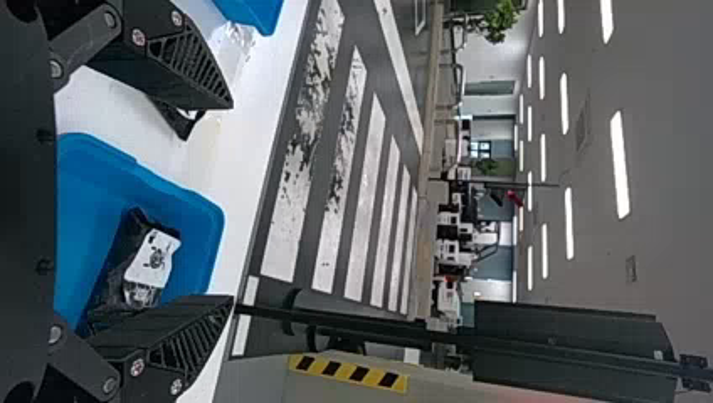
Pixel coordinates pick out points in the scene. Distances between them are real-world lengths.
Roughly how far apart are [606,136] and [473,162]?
17.296ft

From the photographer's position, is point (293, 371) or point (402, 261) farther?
point (402, 261)

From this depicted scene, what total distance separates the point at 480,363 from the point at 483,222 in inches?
367.50

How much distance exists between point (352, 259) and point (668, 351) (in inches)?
100.89

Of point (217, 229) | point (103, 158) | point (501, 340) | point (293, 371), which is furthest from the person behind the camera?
point (293, 371)

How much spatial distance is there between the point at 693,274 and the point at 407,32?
4.70 m

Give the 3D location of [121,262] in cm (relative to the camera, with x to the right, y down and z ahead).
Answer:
(-27.9, 7.3, 42.1)

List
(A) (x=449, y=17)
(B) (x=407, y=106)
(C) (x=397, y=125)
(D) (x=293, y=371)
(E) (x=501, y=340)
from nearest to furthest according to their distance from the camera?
(E) (x=501, y=340)
(D) (x=293, y=371)
(C) (x=397, y=125)
(B) (x=407, y=106)
(A) (x=449, y=17)

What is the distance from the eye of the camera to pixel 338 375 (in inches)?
90.52

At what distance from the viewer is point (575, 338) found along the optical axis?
56.72 inches

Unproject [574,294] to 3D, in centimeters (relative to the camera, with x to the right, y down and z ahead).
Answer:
(340.3, 152.7, 582.2)

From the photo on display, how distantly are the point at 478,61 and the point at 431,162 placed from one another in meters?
3.78

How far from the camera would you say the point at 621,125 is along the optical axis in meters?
4.23

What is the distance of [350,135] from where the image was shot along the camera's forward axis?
3.41 metres

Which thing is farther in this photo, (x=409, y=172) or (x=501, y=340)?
(x=409, y=172)

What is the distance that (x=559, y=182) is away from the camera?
7177mm

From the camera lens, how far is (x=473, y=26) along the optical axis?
8.76 metres

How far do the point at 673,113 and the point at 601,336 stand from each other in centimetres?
278.6

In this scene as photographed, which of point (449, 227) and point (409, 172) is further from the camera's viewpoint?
point (449, 227)

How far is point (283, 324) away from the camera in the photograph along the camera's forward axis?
237.7cm

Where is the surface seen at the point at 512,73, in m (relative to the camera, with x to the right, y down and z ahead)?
(3.920, -3.327, 9.513)

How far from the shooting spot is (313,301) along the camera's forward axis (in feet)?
9.13

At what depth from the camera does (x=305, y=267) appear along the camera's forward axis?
2635 mm
